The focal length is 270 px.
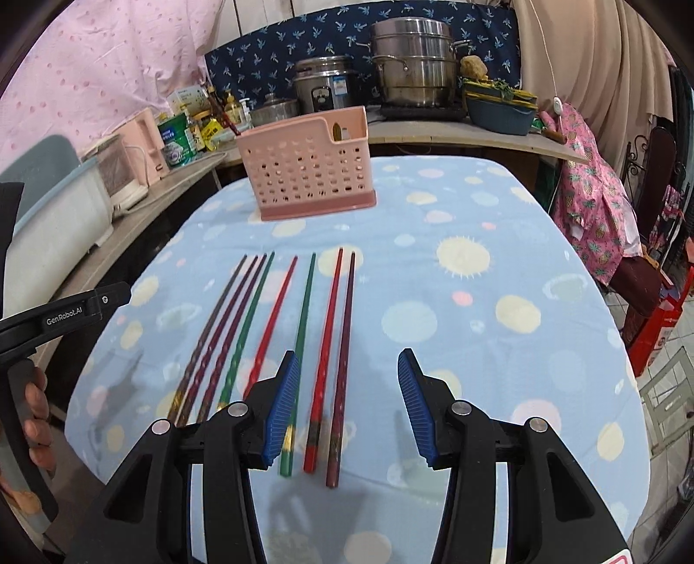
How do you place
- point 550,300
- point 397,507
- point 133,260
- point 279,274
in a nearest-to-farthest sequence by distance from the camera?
point 397,507, point 550,300, point 279,274, point 133,260

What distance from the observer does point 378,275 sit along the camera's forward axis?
280 mm

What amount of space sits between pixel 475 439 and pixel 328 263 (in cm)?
26.3

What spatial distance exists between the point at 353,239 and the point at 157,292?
11.84 inches

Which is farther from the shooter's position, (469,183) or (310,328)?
(469,183)

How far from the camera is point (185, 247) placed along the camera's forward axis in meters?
0.41

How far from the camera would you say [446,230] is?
31.9 centimetres

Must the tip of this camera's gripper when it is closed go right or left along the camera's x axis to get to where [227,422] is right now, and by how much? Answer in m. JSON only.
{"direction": "left", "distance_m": 0.038}

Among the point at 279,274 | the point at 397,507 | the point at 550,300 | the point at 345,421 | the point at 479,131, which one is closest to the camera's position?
the point at 397,507

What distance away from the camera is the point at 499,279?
249 millimetres

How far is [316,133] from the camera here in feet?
1.01

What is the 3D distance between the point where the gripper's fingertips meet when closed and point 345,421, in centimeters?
7.7

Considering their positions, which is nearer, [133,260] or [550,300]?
[550,300]

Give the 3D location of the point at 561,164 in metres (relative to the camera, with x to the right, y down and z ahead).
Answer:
(0.692, -0.413, 0.595)

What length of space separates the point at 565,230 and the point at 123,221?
50.01 inches

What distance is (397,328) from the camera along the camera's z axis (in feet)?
0.76

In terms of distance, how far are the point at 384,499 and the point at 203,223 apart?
0.52 metres

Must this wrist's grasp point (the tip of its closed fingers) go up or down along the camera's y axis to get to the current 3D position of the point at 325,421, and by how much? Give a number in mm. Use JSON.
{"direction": "down", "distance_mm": 60}

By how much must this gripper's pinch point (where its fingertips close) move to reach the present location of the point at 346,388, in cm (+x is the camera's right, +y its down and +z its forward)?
(-0.3, 3.9, 7.0)

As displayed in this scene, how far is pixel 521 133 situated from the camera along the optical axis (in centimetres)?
58.4

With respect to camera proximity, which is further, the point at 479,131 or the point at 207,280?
the point at 479,131

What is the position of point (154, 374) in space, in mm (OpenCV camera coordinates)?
(-214, 91, 229)

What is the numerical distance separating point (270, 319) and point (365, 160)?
0.808ft

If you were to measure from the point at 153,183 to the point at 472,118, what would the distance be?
102.1cm

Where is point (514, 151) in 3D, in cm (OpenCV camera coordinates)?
(48.4, -41.1, 59.9)

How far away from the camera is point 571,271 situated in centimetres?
23.6

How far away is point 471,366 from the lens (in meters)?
0.19
